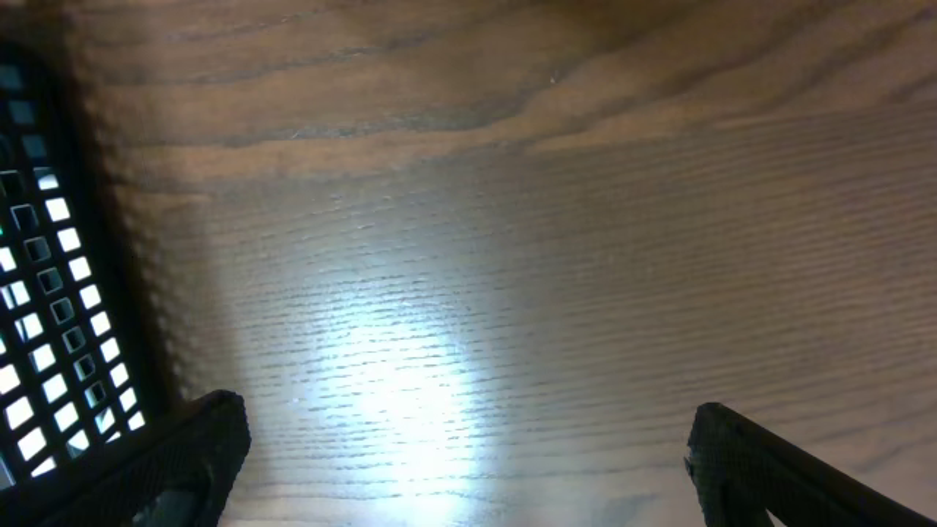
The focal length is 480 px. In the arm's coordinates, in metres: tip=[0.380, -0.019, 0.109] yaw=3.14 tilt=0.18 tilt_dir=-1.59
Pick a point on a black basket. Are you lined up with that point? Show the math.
Black basket: pixel (82, 387)
Where the gripper would land: (464, 271)
Offset right in the picture ≈ -0.148 m
Offset up in the picture ≈ -0.036 m
Picture right, in the arm's axes = (cos(yaw), sin(yaw)) = (cos(3.14), sin(3.14)) = (-1.000, 0.002)
Picture up, in the arm's axes = (-sin(yaw), cos(yaw)) = (-0.002, -1.000)
Move = offset right × picture right + offset up × picture up = -0.148 × (-1.000, 0.002) + (-0.036) × (-0.002, -1.000) = (0.148, 0.036) m
Target = tip + move = (0.380, -0.019) + (0.148, 0.036) = (0.528, 0.017) m
Length of the move = √(0.148² + 0.036²) = 0.152 m
Lined up (within 0.02 m)? 0.152 ≥ 0.02, so no
